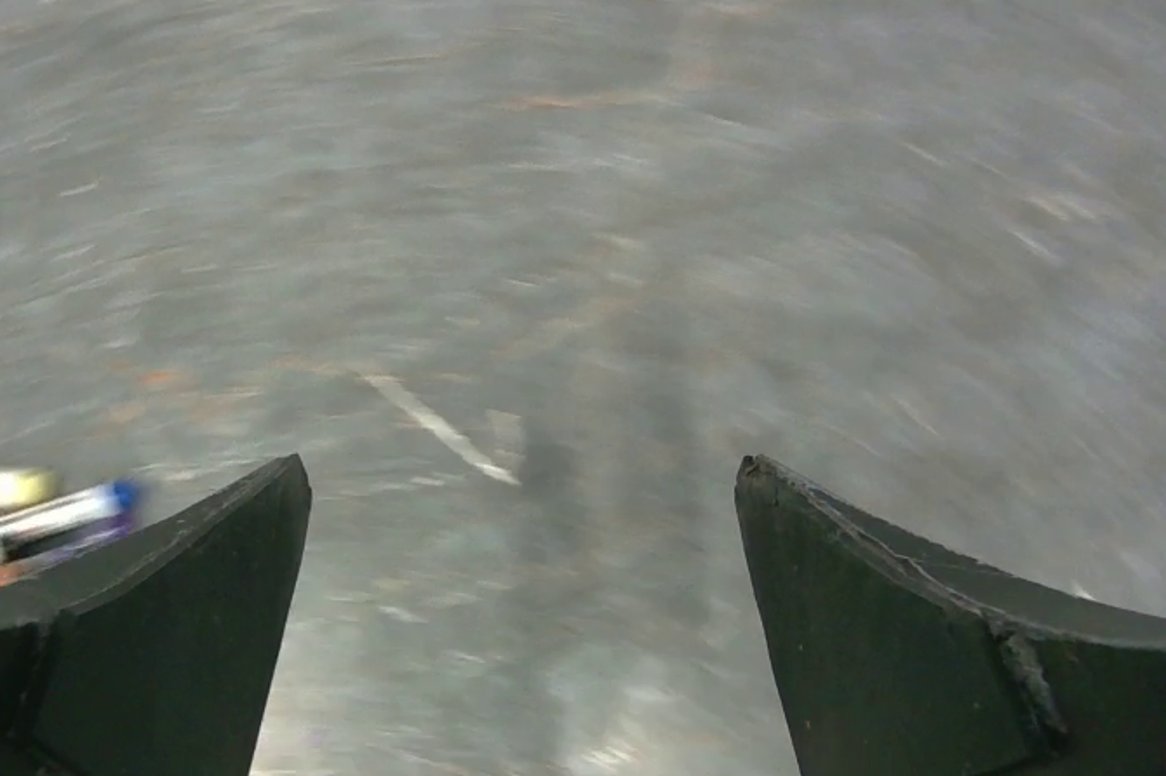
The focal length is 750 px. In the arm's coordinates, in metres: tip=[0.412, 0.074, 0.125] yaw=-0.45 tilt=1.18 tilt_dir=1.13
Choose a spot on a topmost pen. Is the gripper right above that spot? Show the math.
Topmost pen: at (23, 484)
Going straight down, the gripper lands at: (529, 532)
Gap right in the image ≈ -0.176 m
Gap up in the image ≈ 0.016 m
Image right, in the arm's axes = (cos(yaw), sin(yaw)) = (cos(-0.45), sin(-0.45)) = (0.900, -0.435)
Image up, in the arm's axes = (-sin(yaw), cos(yaw)) = (0.435, 0.900)
Move = gap right · image right + gap up · image up = -0.176 · (0.900, -0.435) + 0.016 · (0.435, 0.900) = (-0.151, 0.091) m
Target = tip + move = (0.412, 0.074) + (-0.151, 0.091) = (0.261, 0.165) m
Distance to move = √((-0.151)² + 0.091²) = 0.176 m
Lined up (within 0.02 m)? 0.176 ≥ 0.02, so no
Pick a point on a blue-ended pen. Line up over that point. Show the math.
Blue-ended pen: at (105, 501)
Going straight down, the gripper lands at: (529, 532)
Gap right in the image ≈ -0.145 m
Gap up in the image ≈ 0.010 m
Image right, in the arm's axes = (cos(yaw), sin(yaw)) = (cos(-0.45), sin(-0.45)) = (0.900, -0.435)
Image up, in the arm's axes = (-sin(yaw), cos(yaw)) = (0.435, 0.900)
Move = gap right · image right + gap up · image up = -0.145 · (0.900, -0.435) + 0.010 · (0.435, 0.900) = (-0.126, 0.072) m
Target = tip + move = (0.412, 0.074) + (-0.126, 0.072) = (0.286, 0.146) m
Distance to move = √((-0.126)² + 0.072²) = 0.145 m
Lined up already (within 0.02 m)? 0.145 ≥ 0.02, so no
